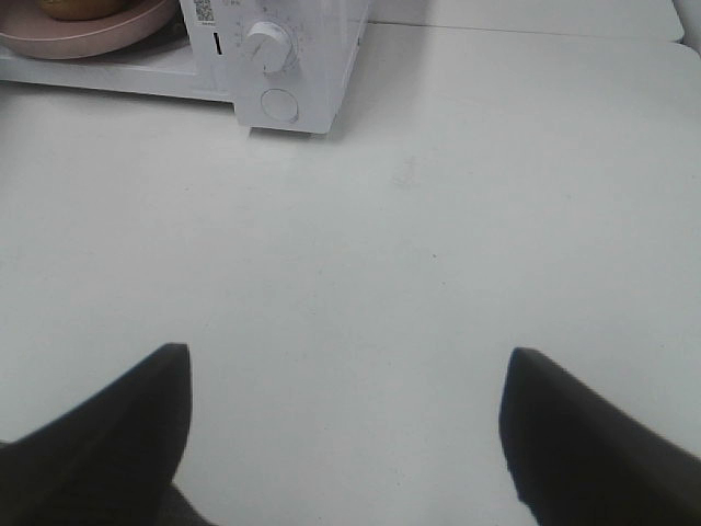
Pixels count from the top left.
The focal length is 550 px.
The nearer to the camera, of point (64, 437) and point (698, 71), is point (64, 437).
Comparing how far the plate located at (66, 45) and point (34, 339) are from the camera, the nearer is point (34, 339).
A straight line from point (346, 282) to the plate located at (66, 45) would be 0.362 m long.
